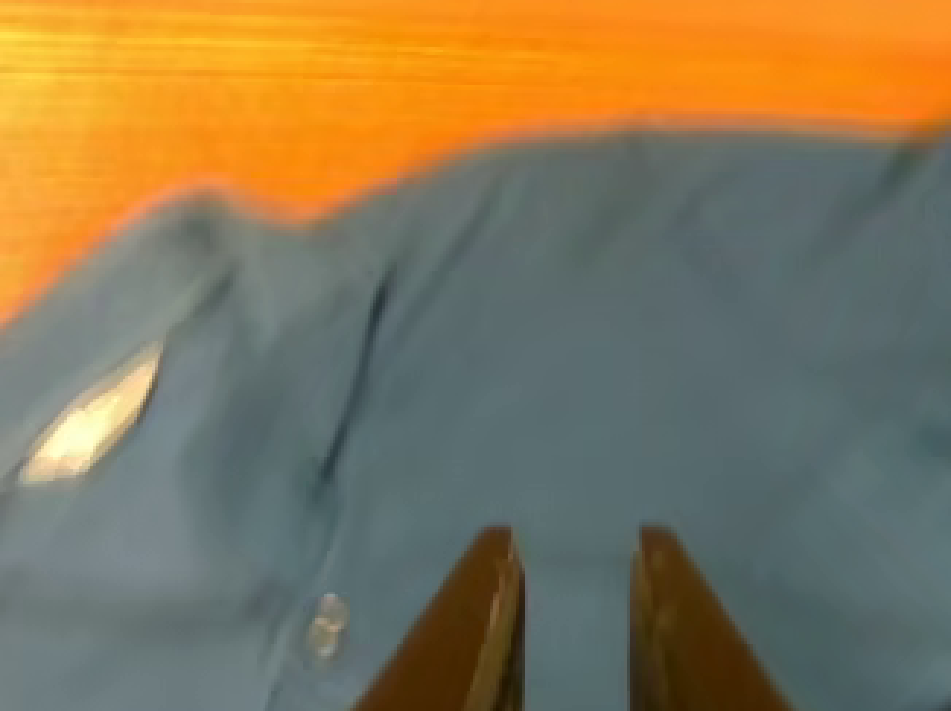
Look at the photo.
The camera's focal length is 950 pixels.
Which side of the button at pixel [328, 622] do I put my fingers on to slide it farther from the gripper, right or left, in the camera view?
right
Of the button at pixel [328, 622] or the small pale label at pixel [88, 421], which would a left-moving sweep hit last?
the small pale label
